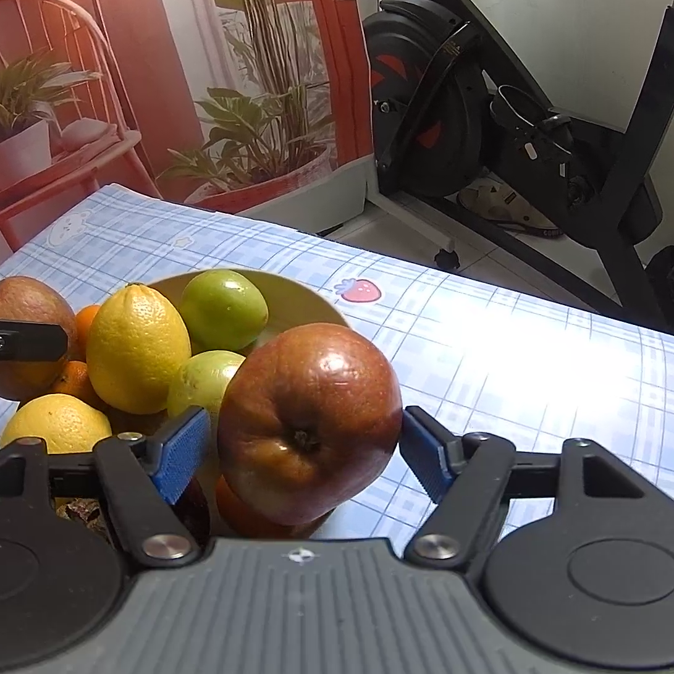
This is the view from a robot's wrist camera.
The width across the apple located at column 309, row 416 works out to 56 mm.
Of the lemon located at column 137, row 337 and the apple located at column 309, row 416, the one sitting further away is the lemon.
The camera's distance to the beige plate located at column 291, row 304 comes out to 250 mm.
